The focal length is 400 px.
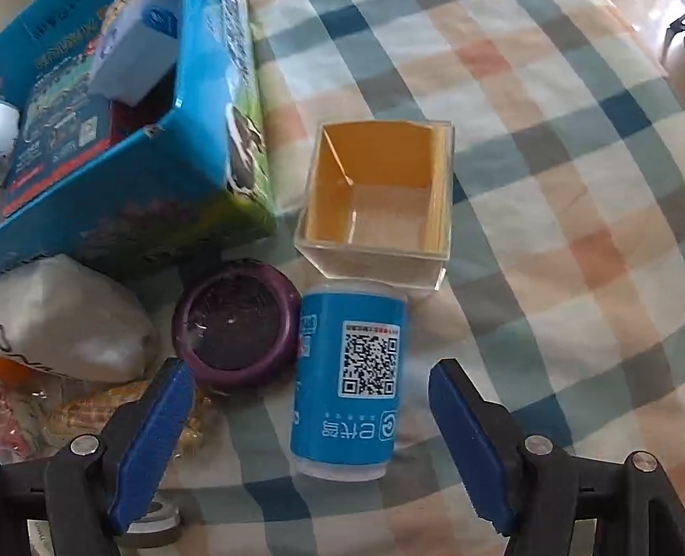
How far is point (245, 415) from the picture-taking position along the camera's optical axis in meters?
0.212

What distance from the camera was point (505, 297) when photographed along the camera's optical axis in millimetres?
198

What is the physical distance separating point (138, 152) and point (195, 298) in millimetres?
96

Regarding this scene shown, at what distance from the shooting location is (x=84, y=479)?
59mm

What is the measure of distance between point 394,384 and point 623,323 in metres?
0.133

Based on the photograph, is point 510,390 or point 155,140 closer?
point 155,140

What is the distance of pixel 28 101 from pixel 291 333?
318 mm

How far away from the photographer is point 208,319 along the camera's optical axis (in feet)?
0.654

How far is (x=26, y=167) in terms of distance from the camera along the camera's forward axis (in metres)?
0.224

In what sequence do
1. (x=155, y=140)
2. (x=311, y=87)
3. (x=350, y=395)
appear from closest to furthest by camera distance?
(x=155, y=140) < (x=350, y=395) < (x=311, y=87)

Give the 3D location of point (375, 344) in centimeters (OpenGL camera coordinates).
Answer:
(1.4, -2.8, -16.6)

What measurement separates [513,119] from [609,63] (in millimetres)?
99

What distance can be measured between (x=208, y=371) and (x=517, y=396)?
0.157 m

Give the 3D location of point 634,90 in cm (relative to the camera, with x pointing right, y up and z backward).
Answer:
(20.5, 12.3, -19.7)

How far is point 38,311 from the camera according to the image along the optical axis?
5.95 inches

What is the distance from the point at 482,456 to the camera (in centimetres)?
8.0

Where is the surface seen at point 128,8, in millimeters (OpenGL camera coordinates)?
(-128, 164, -176)

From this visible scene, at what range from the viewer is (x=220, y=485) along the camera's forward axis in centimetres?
20.7

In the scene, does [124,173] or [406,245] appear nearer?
[124,173]

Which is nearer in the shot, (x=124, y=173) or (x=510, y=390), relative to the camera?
(x=124, y=173)

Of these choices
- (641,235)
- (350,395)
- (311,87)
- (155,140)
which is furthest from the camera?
(311,87)

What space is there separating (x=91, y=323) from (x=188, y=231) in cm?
7.2

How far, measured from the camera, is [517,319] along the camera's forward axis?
0.634ft
